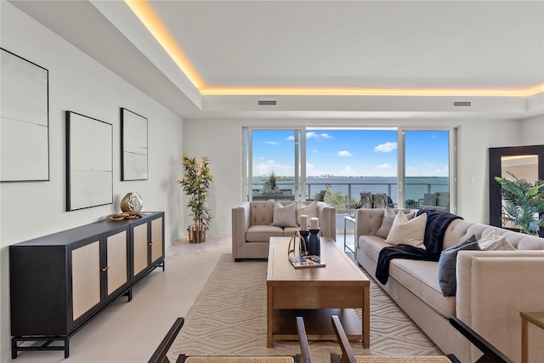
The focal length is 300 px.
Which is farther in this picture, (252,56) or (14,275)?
(252,56)

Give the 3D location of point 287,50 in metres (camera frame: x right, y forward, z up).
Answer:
(0.19, 3.63, 1.58)

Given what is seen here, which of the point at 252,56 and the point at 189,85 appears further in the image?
the point at 189,85

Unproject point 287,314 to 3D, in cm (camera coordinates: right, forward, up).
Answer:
(13, 254, -112)

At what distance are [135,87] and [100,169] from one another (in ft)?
4.67

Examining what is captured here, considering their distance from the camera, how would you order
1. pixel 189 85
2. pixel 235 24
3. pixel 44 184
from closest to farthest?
1. pixel 44 184
2. pixel 235 24
3. pixel 189 85

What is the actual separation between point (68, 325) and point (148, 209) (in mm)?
2516

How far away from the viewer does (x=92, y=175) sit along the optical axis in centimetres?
305

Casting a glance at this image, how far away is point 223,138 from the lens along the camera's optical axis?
6.21 metres

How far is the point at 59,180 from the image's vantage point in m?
2.60

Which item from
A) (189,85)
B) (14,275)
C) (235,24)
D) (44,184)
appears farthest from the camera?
(189,85)

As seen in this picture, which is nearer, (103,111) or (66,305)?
(66,305)

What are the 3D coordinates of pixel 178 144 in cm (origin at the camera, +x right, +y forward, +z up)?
(-184, 586, 73)

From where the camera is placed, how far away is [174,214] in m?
5.71

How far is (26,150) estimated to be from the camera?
2.22 meters

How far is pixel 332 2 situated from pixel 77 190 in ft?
9.41

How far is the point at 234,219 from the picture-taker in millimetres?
4352

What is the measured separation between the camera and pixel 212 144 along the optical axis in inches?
244

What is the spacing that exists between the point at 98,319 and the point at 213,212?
363 cm

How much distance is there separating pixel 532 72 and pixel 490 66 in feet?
2.81

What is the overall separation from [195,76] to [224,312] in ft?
11.4

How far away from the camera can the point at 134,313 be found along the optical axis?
276 cm

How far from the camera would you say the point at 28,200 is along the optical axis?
2.25 meters
